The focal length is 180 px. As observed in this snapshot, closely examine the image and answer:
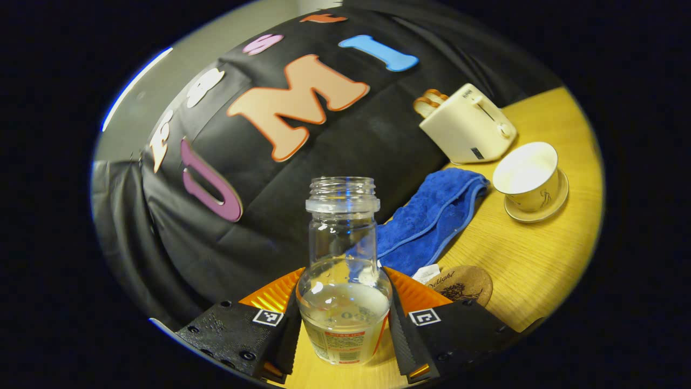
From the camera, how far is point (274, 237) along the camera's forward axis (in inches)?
20.17

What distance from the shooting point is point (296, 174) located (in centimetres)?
46.7

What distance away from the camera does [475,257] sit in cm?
15.0

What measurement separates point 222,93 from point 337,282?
74.2cm

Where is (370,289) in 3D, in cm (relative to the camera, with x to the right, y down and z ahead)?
(1.4, 5.9, 8.3)

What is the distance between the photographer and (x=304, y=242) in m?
0.518

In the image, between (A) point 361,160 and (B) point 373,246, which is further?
(A) point 361,160

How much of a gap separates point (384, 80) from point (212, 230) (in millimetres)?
848

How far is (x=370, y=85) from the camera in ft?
1.363

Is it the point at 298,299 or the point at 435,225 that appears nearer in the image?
the point at 298,299

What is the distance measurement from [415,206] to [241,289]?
2.363 ft

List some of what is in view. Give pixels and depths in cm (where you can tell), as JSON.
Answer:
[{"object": "teacup", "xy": [528, 177]}, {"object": "clear water bottle", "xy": [344, 270]}, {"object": "cork coaster", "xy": [462, 284], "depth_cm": 12.8}, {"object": "toaster", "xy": [467, 131], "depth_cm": 22.7}, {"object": "tabletop", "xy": [540, 248]}]

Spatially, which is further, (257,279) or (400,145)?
(257,279)

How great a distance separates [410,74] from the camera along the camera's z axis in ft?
1.297

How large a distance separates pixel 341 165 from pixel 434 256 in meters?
0.349

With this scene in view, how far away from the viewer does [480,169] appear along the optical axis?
274 millimetres

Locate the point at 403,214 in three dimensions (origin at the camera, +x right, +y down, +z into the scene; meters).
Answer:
(0.123, 0.040, 0.347)

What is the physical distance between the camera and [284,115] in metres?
0.421
